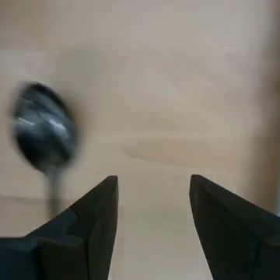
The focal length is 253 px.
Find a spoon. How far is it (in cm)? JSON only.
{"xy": [44, 136], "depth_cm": 14.7}
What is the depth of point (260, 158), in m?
0.154
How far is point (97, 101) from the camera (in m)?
0.165
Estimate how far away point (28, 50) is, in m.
0.165
